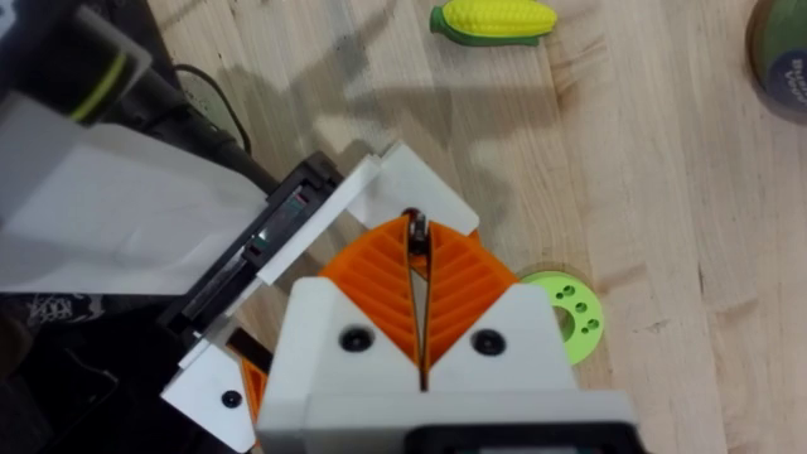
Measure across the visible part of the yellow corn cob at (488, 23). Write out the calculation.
True size ≈ 9.1 cm
Edges: (430, 23), (555, 23)
Size in pixels = 555 − 430 = 125 px
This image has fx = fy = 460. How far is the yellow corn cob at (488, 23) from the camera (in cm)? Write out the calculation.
Depth = focal length × true size / size in pixels = 460 × 9.1 / 125 = 33.5 cm
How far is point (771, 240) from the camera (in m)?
0.391
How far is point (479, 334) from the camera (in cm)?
11.9
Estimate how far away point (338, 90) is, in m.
0.367
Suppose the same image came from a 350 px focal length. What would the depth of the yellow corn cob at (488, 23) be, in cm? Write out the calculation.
Depth = focal length × true size / size in pixels = 350 × 9.1 / 125 = 25.5 cm
